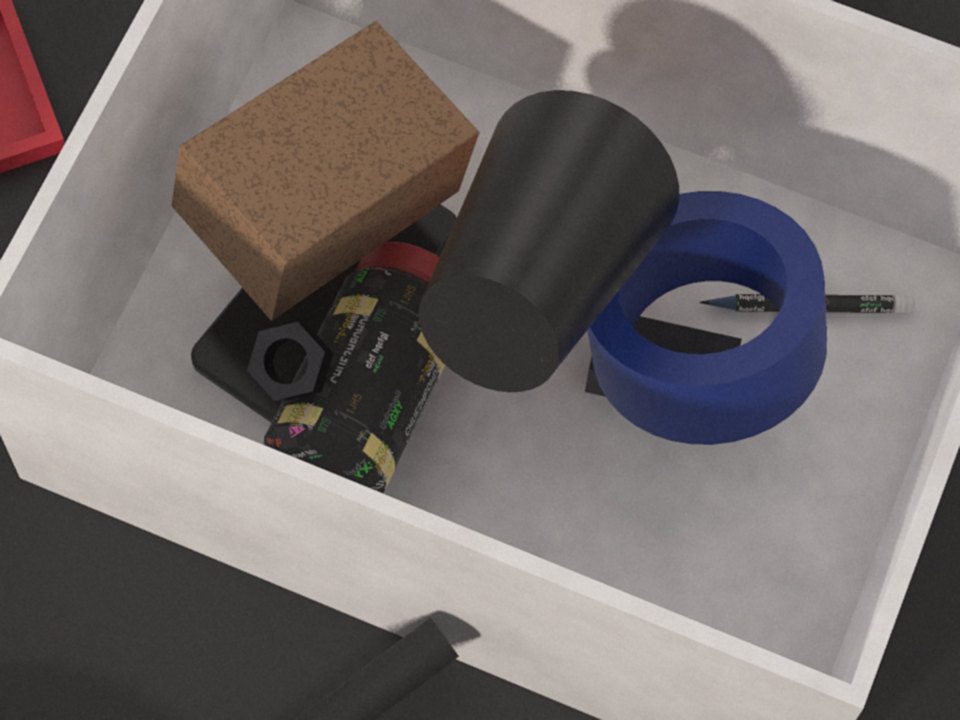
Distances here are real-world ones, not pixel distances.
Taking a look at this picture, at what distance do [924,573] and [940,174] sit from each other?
0.627 ft

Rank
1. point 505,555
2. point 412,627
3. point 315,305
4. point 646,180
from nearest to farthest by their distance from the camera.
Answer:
point 505,555 → point 646,180 → point 412,627 → point 315,305

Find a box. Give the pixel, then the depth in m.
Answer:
[322,168], 1.088 m

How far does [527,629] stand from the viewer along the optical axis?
103.6 cm

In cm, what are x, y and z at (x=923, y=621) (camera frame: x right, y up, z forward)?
(21.0, -12.4, 113.8)

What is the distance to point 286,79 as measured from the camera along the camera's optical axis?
1.10 meters

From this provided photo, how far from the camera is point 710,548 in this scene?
1147 mm

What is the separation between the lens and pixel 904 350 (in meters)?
1.19

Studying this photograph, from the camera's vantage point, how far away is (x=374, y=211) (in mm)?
1095

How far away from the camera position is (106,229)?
1111 mm

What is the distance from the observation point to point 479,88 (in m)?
1.24

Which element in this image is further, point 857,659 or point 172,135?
point 172,135

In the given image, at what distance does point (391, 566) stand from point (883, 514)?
0.26 meters

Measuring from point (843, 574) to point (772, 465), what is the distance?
0.06m

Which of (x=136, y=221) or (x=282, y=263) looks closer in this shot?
(x=282, y=263)

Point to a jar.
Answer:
[366,372]

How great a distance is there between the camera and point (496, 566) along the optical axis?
975 mm

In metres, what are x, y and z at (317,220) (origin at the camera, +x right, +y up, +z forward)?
(-0.073, 0.063, 1.076)

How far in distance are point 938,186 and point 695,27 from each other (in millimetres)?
145
